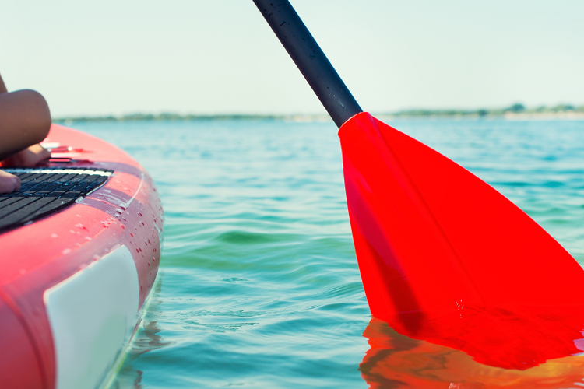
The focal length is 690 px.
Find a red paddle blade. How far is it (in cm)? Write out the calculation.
Position in the image: (460, 255)
Edges: (339, 134), (579, 351)
Size in the image = sqrt((579 - 339)**2 + (351 - 134)**2) = 324 px
Physical size ~ 33.0 cm
Distance = focal length * physical size / size in the image = 690 * 33.0 / 324 = 70.3 cm
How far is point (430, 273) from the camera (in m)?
0.686
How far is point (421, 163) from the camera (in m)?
0.722
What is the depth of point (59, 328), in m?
0.450
